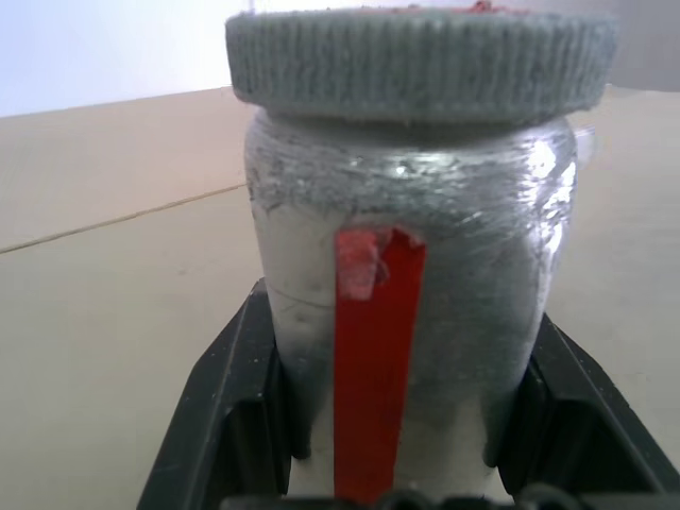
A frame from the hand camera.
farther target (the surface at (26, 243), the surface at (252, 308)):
the surface at (26, 243)
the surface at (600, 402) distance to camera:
6 cm
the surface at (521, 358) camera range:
6 cm
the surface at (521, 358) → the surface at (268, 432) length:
4 cm
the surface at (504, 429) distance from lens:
7 cm
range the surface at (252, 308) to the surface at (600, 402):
6 cm
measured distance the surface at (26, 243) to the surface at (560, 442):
25 cm
